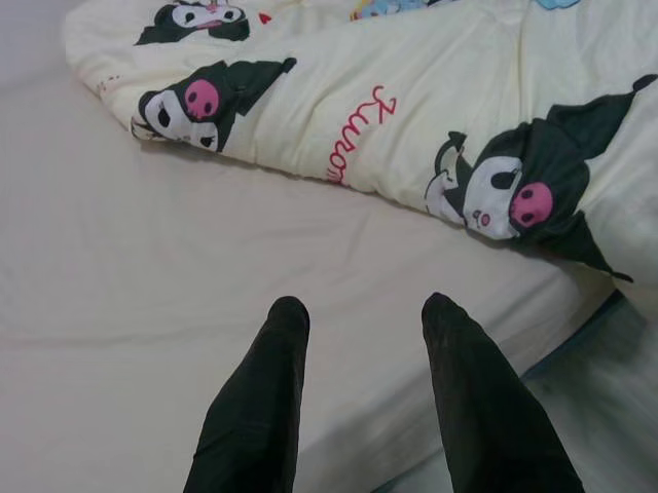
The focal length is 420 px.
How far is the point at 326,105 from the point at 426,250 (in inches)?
7.33

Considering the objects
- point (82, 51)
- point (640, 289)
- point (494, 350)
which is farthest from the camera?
point (82, 51)

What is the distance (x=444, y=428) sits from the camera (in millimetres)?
84

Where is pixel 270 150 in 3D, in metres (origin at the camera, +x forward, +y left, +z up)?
(0.480, 0.070, 0.111)

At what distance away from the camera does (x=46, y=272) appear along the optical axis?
1.565ft

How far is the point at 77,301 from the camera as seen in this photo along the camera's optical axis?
1.455ft

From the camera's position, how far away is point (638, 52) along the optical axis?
1.192 feet

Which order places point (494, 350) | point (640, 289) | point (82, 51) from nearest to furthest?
point (494, 350) < point (640, 289) < point (82, 51)

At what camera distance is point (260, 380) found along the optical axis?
71 millimetres

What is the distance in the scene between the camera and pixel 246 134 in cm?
47.7

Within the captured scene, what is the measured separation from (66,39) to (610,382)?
1.154 metres

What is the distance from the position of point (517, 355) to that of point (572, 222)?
0.141 metres

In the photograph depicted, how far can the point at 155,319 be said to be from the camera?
0.414 meters

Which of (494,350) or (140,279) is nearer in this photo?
(494,350)

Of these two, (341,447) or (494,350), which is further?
(341,447)

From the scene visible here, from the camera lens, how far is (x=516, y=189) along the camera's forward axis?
36.2 cm

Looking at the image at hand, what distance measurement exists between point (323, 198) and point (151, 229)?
0.206m

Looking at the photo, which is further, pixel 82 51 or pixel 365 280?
pixel 82 51

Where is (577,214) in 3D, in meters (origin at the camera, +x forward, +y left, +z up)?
(0.339, -0.202, 0.027)

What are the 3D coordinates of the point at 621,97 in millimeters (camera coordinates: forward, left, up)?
(350, -246, 128)

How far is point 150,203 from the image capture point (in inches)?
20.21

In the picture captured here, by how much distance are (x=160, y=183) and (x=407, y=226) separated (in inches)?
12.60

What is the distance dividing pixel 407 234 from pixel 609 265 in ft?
0.575
